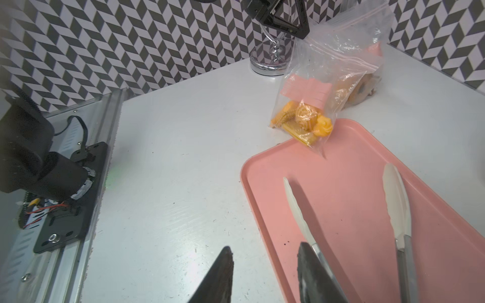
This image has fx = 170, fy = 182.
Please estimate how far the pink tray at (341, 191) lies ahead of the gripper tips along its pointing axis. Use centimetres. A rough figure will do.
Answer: about 14 centimetres
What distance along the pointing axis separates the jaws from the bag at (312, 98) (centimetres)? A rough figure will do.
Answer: about 23 centimetres
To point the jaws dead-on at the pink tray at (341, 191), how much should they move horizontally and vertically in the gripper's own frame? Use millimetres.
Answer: 124 millimetres to the right and 63 millimetres down
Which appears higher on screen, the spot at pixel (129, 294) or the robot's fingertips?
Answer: the robot's fingertips
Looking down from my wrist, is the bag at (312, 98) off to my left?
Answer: no
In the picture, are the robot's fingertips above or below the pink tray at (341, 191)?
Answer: below
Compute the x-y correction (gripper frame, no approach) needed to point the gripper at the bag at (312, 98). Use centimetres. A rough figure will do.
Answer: 9 centimetres to the right and 4 centimetres up
